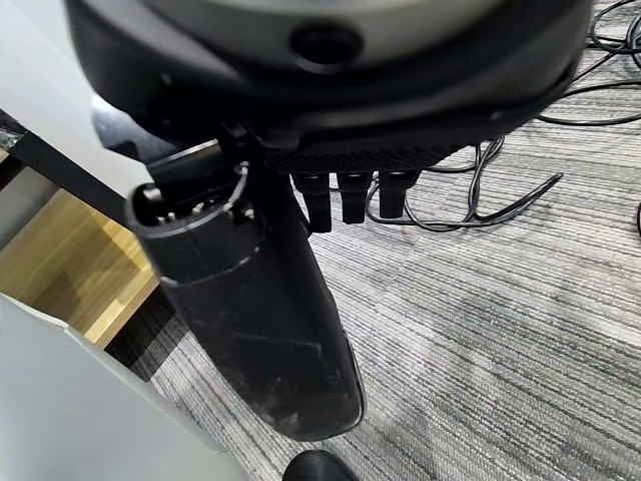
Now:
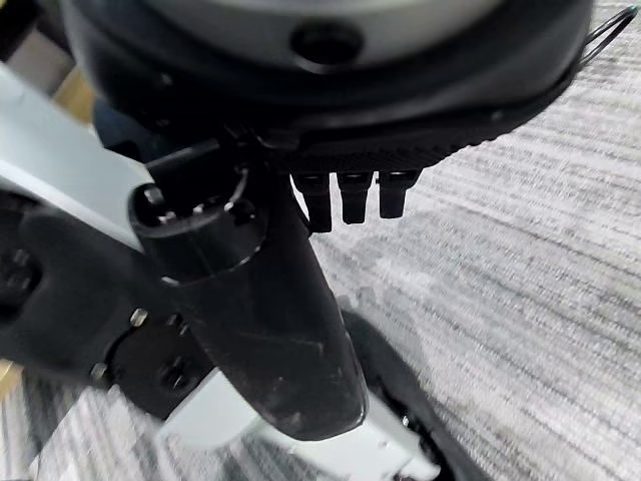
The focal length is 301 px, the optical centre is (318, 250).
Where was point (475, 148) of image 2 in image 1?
[436, 282]
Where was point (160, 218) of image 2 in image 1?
on the gripper
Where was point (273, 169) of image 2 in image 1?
on the gripper
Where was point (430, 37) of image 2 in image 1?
on the gripper
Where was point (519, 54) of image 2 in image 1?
on the gripper
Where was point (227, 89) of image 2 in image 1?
on the gripper
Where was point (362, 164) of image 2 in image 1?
on the gripper
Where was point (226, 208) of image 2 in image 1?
on the gripper
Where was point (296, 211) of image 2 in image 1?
on the gripper
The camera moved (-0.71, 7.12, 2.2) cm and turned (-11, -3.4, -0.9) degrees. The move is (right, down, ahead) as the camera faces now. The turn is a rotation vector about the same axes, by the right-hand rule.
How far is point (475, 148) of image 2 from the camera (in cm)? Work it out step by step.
Same point in image 1: (436, 282)
Lens distortion: small
With the camera's turn undone = (436, 282) rotated by (11, 3.4, 0.9) degrees = (457, 226)
Parallax in y = 226 - 148 = 78 px
Pixels from centre = 226 - 250 = -24 px
Depth = (focal length · move down - pixels from centre · move ahead) / parallax = (301 · 7.12 - (-24) · 2.2) / 78 = (2143.12 - (-52.8)) / 78 = 2195.92 / 78 = 28.2 cm
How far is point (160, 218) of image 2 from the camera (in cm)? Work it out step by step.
Same point in image 1: it moves with the camera, so can't triangulate
Depth by eye ≈ 5.9 cm
